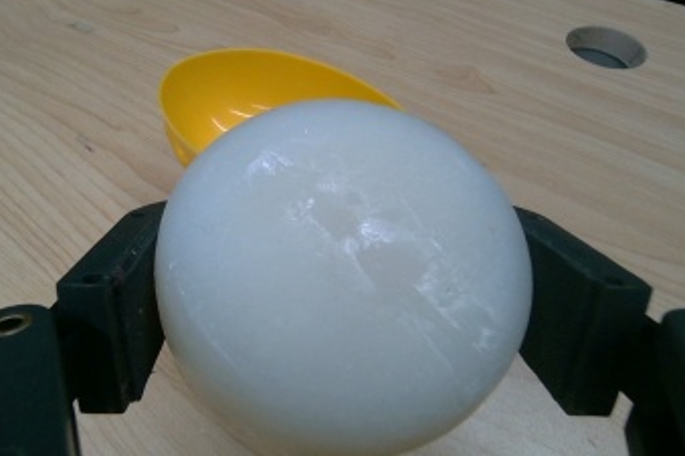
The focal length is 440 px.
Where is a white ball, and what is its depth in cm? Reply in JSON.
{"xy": [344, 265], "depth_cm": 6.6}
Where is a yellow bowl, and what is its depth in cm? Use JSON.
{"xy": [225, 85], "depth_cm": 21.2}
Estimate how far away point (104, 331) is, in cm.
6.7
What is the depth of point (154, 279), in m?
0.08
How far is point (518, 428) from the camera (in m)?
0.16
